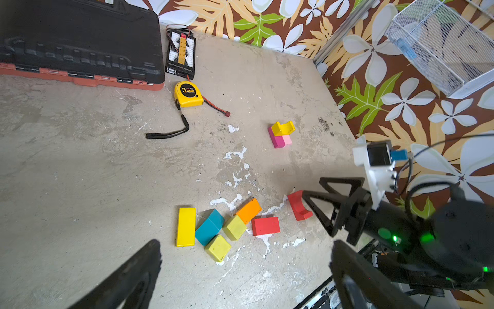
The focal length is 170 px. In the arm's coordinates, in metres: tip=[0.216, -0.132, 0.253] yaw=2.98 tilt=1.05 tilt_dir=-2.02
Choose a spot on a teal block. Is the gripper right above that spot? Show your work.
Teal block: pixel (210, 228)
Where the gripper would land: (179, 257)
Error right in the image ≈ 0.041 m
Error up in the image ≈ 0.041 m
Image right, in the arm's axes = (cos(yaw), sin(yaw)) = (cos(2.98), sin(2.98)) = (-0.987, 0.161)
Image up, in the arm's axes = (-sin(yaw), cos(yaw)) = (-0.161, -0.987)
Move = error right × image right + error up × image up = 0.041 × (-0.987, 0.161) + 0.041 × (-0.161, -0.987) = (-0.047, -0.034) m
Target = tip + move = (0.216, -0.132) + (-0.047, -0.034) = (0.169, -0.166) m
Distance to move = √((-0.047)² + (-0.034)²) = 0.058 m
Lined up (within 0.02 m)? 0.058 ≥ 0.02, so no
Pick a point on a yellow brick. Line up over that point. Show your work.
Yellow brick: pixel (186, 228)
Where the gripper would land: (179, 257)
Error right in the image ≈ 0.002 m
Error up in the image ≈ 0.040 m
Image right, in the arm's axes = (cos(yaw), sin(yaw)) = (cos(2.98), sin(2.98)) = (-0.987, 0.161)
Image up, in the arm's axes = (-sin(yaw), cos(yaw)) = (-0.161, -0.987)
Move = error right × image right + error up × image up = 0.002 × (-0.987, 0.161) + 0.040 × (-0.161, -0.987) = (-0.008, -0.039) m
Target = tip + move = (0.216, -0.132) + (-0.008, -0.039) = (0.208, -0.171) m
Distance to move = √((-0.008)² + (-0.039)²) = 0.040 m
Lined up before moving (within 0.02 m)? 0.040 ≥ 0.02, so no
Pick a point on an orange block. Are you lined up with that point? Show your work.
Orange block: pixel (253, 208)
Where the gripper would land: (179, 257)
Error right in the image ≈ 0.131 m
Error up in the image ≈ 0.081 m
Image right, in the arm's axes = (cos(yaw), sin(yaw)) = (cos(2.98), sin(2.98)) = (-0.987, 0.161)
Image up, in the arm's axes = (-sin(yaw), cos(yaw)) = (-0.161, -0.987)
Move = error right × image right + error up × image up = 0.131 × (-0.987, 0.161) + 0.081 × (-0.161, -0.987) = (-0.142, -0.059) m
Target = tip + move = (0.216, -0.132) + (-0.142, -0.059) = (0.074, -0.191) m
Distance to move = √((-0.142)² + (-0.059)²) = 0.154 m
Lined up (within 0.02 m)? 0.154 ≥ 0.02, so no
